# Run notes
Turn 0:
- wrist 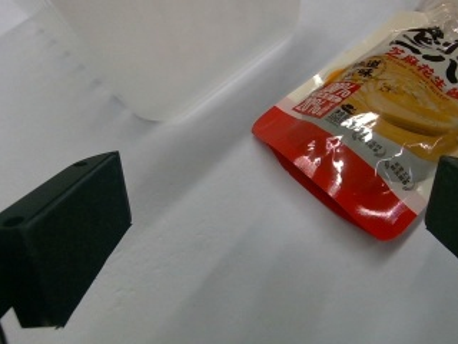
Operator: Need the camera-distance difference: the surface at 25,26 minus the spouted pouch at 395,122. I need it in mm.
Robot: 142 mm.
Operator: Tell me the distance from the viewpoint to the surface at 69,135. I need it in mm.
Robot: 203 mm.
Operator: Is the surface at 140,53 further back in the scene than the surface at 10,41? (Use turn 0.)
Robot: No.
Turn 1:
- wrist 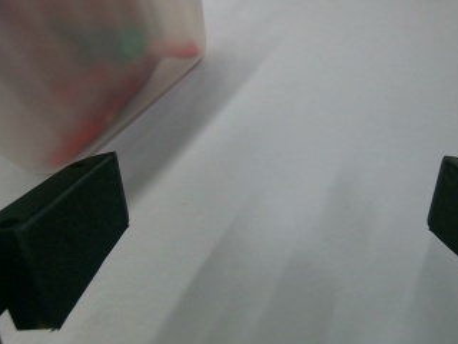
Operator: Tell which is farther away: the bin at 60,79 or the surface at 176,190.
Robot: The surface at 176,190.
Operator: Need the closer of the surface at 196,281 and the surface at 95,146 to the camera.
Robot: The surface at 196,281.
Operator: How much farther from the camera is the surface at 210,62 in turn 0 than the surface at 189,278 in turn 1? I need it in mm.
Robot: 42 mm.
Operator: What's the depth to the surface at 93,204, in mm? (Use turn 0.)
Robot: 79 mm.
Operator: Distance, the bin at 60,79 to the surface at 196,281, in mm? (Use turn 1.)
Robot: 104 mm.
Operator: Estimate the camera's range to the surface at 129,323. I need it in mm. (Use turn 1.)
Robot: 131 mm.
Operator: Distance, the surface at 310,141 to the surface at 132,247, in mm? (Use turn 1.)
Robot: 103 mm.
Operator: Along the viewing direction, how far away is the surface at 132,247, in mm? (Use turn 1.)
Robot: 148 mm.
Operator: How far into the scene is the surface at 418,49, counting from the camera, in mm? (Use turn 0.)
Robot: 168 mm.
